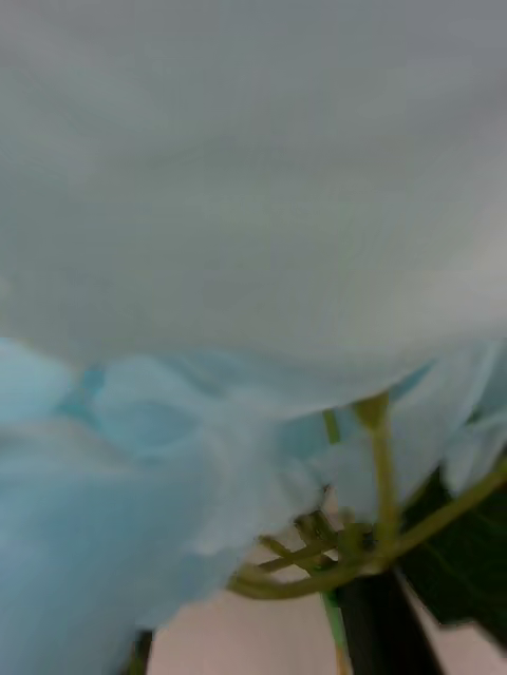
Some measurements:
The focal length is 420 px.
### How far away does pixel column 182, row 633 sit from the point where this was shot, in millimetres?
130 millimetres.

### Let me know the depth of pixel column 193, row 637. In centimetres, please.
13.0 centimetres.

